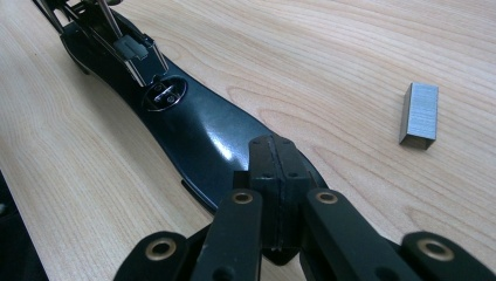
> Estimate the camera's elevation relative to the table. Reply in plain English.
The camera is 11.9 centimetres above the table.
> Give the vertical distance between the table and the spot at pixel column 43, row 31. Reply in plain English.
Relative to the table, the height of the spot at pixel column 43, row 31 is 0.0 centimetres.
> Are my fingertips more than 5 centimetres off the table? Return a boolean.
False.
